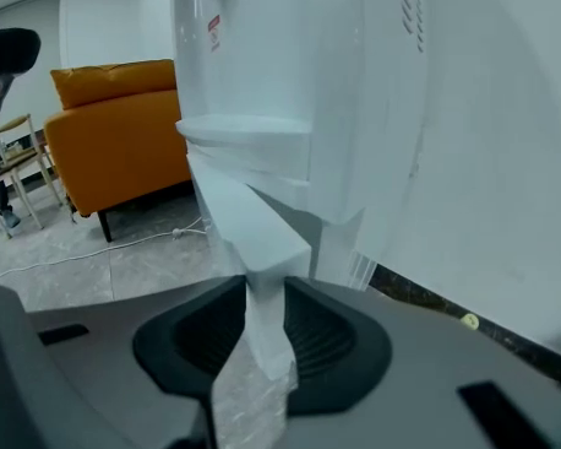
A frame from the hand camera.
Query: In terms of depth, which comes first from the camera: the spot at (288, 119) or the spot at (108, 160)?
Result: The spot at (288, 119).
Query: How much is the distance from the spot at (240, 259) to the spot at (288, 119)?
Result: Approximately 113 millimeters.
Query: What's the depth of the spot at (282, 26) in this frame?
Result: Approximately 92 millimeters.
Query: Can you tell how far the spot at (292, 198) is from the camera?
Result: Approximately 133 millimeters.
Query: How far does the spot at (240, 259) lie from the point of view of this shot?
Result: Approximately 113 millimeters.
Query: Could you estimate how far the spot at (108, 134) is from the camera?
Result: Approximately 437 millimeters.
